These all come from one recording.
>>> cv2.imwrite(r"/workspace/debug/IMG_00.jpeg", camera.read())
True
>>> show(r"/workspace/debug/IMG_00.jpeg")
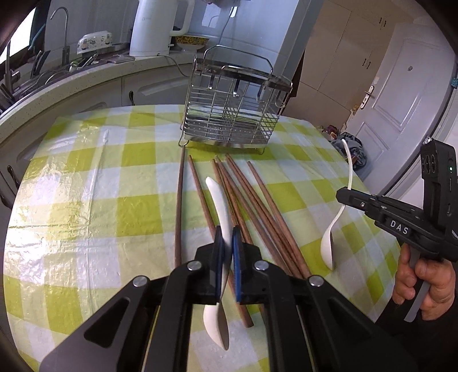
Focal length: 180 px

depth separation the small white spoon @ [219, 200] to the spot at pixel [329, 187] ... 22.5 centimeters
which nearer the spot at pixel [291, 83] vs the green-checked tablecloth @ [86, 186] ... The green-checked tablecloth @ [86, 186]
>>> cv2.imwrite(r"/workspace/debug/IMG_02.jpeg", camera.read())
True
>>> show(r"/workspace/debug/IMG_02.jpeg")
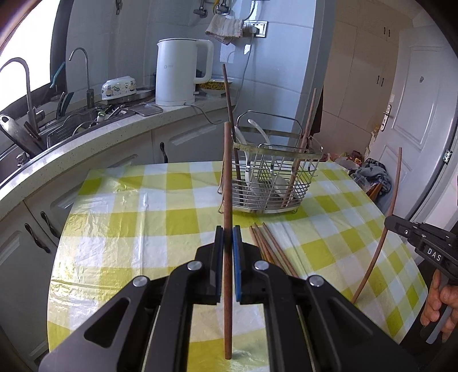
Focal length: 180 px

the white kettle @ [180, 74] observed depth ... 48.7 centimeters
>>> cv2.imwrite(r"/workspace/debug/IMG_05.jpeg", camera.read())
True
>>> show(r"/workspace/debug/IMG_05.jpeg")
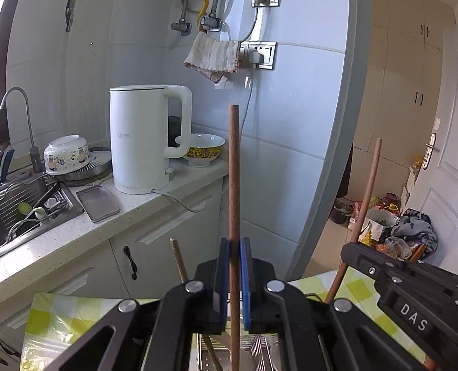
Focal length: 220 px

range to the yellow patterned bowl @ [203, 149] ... 59.6 centimeters
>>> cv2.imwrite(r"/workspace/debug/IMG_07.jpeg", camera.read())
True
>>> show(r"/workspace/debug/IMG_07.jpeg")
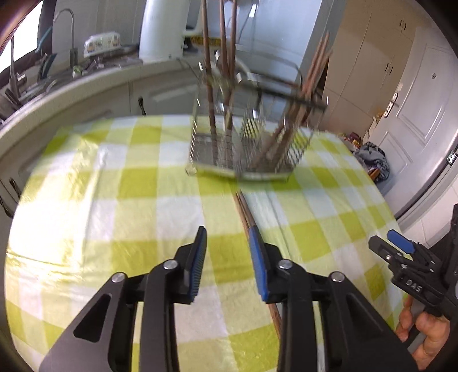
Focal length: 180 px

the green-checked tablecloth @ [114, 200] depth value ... 19.8 centimeters
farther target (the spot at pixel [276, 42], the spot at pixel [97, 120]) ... The spot at pixel [276, 42]
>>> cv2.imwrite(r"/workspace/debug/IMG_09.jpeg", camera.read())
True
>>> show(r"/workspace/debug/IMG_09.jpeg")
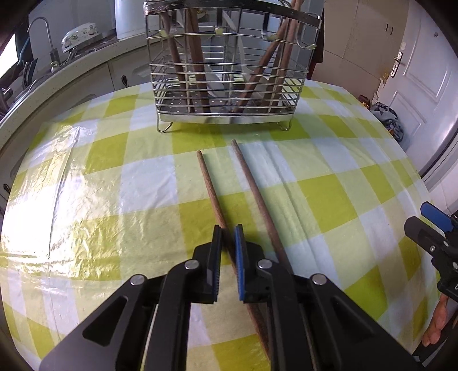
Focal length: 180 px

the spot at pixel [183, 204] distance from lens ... 14.5 centimeters
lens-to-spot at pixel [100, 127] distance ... 19.7 centimeters
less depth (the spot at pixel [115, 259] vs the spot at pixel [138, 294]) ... The spot at pixel [138, 294]
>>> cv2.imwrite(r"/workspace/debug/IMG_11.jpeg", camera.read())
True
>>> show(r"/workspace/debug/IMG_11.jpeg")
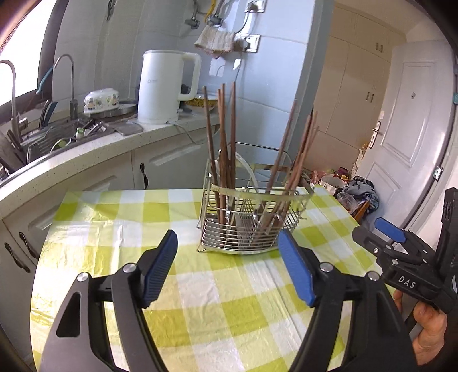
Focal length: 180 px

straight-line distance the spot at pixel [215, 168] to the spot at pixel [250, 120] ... 55.4 centimeters
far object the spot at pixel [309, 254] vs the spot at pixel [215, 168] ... The spot at pixel [215, 168]
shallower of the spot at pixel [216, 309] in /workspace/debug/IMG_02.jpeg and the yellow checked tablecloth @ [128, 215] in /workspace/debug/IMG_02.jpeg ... The spot at pixel [216, 309] in /workspace/debug/IMG_02.jpeg
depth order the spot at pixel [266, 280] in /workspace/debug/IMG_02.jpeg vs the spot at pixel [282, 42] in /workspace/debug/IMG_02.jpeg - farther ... The spot at pixel [282, 42] in /workspace/debug/IMG_02.jpeg
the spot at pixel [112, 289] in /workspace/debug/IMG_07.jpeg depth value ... 5.5 centimeters
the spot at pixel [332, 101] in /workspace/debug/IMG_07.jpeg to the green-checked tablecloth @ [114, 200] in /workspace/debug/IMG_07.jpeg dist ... 248.8 centimeters
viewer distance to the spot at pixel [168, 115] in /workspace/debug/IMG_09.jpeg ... 16.7 centimeters
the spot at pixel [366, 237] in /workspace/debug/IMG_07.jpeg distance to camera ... 24.5 centimeters
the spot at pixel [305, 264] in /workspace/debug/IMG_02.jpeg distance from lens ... 26.1 centimeters
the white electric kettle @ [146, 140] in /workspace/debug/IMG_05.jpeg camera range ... 45.0 centimeters
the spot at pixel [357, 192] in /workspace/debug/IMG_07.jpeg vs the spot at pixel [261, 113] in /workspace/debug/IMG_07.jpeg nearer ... The spot at pixel [261, 113] in /workspace/debug/IMG_07.jpeg
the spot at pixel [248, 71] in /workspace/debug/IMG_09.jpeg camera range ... 15.2 centimeters
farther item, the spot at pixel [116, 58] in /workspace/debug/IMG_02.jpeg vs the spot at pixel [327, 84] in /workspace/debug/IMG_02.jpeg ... The spot at pixel [327, 84] in /workspace/debug/IMG_02.jpeg
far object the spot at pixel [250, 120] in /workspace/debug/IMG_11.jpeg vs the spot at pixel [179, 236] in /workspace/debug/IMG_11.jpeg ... The spot at pixel [250, 120] in /workspace/debug/IMG_11.jpeg
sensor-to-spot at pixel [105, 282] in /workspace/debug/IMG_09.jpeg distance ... 10.0 centimeters
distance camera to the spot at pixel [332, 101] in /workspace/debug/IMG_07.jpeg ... 180.5 centimeters
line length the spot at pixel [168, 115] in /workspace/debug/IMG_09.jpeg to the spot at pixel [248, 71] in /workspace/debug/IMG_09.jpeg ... 9.5 centimeters
